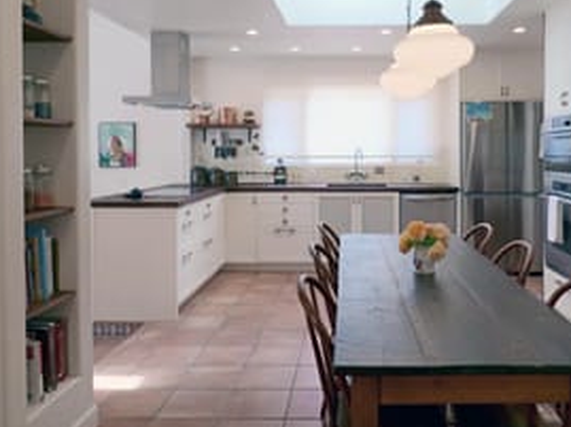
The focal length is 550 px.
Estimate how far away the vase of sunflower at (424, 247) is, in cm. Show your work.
Edges: (423, 221), (423, 275)
Physical size: about 24.5 cm
Size in pixels = 275 - 221 = 54 px
Depth = focal length * physical size / size in pixels = 550 * 24.5 / 54 = 249.5 cm
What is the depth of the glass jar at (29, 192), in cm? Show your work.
Edges: (28, 167), (29, 211)
Physical size: about 19.2 cm
Size in pixels = sqrt((29 - 28)^2 + (211 - 167)^2) = 44 px
Depth = focal length * physical size / size in pixels = 550 * 19.2 / 44 = 240.0 cm
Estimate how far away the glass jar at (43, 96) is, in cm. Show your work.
Edges: (43, 77), (43, 119)
Physical size: about 18.3 cm
Size in pixels = 119 - 77 = 42 px
Depth = focal length * physical size / size in pixels = 550 * 18.3 / 42 = 239.6 cm
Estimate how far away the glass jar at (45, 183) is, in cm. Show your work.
Edges: (43, 165), (44, 207)
Physical size: about 19.7 cm
Size in pixels = sqrt((44 - 43)^2 + (207 - 165)^2) = 42 px
Depth = focal length * physical size / size in pixels = 550 * 19.7 / 42 = 258.0 cm
